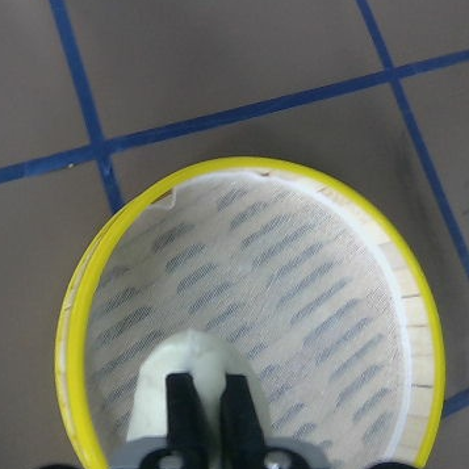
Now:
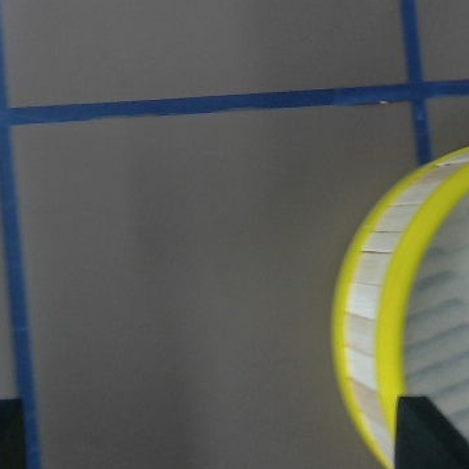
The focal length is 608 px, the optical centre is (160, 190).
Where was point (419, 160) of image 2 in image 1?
[113, 209]
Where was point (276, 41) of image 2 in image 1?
out of view
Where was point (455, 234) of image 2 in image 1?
[146, 268]
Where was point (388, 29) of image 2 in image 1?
[63, 101]
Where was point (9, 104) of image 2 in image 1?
out of view
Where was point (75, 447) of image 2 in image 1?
out of view
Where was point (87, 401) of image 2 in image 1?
out of view
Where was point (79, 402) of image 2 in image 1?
out of view
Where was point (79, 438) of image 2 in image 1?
out of view
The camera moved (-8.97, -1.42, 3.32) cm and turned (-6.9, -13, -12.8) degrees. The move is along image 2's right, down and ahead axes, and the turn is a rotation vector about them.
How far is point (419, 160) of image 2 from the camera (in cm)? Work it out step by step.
Match in image 1: (113, 209)
Lens distortion: small
Without the rotation = (113, 209) rotated by (6.9, 13, 12.8) degrees = (256, 140)
Shift in x = 256 − 419 = -163 px
Pixels from centre = 256 − 160 = 96 px
Depth = (focal length × move right − pixels from centre × move ahead) / shift = (608 × (-8.97) − 96 × 3.32) / (-163) = (-5453.76 − 318.72) / (-163) = -5772.48 / (-163) = 35.4 cm
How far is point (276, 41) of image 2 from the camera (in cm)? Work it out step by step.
Match in image 1: out of view, so can't triangulate
Depth ≈ 35.6 cm
